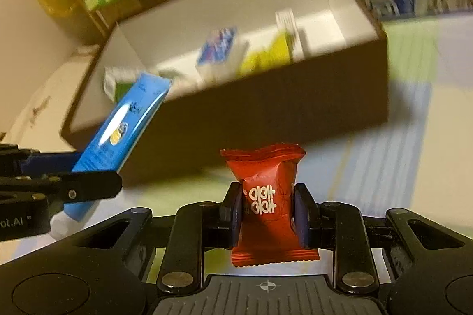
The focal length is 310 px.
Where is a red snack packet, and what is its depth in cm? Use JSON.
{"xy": [267, 171], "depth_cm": 13.4}
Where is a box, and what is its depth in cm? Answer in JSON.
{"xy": [324, 95], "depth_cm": 26.8}
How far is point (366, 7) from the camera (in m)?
0.257
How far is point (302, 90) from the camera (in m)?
0.261
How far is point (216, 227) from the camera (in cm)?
9.6
